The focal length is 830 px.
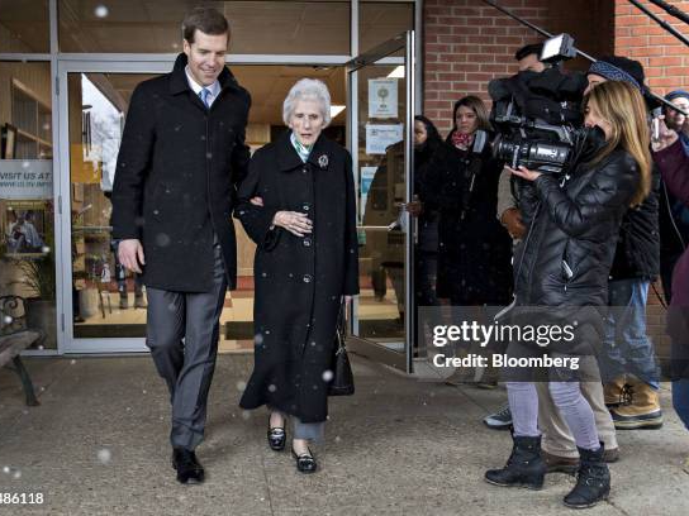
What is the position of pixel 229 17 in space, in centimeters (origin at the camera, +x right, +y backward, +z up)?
(-94, -686, 199)

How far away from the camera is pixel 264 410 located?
16.0 ft

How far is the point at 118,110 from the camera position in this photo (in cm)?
678

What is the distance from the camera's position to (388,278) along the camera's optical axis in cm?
667

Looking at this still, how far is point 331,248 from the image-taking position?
12.6 feet

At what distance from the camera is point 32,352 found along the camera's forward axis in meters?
6.67

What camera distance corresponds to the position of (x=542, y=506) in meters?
3.35

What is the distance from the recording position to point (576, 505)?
330 centimetres

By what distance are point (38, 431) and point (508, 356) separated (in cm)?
253

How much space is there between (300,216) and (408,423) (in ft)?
5.02

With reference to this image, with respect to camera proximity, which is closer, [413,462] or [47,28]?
[413,462]

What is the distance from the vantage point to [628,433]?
174 inches

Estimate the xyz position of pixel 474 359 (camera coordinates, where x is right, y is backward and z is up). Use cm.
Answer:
(91, -584, -72)

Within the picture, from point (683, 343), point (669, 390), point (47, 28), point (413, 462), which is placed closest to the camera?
point (683, 343)

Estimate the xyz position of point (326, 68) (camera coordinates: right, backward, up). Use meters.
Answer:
(-0.15, -6.97, 1.59)

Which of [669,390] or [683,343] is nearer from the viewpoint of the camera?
[683,343]

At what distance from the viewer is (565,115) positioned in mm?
3648

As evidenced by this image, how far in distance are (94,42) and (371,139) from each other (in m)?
2.35

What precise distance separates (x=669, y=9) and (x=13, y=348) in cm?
374

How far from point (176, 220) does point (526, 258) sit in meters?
1.52

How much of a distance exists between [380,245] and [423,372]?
1170 millimetres

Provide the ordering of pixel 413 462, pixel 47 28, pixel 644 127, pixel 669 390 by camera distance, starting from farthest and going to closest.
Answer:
1. pixel 47 28
2. pixel 669 390
3. pixel 413 462
4. pixel 644 127

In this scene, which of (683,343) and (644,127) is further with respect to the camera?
(644,127)
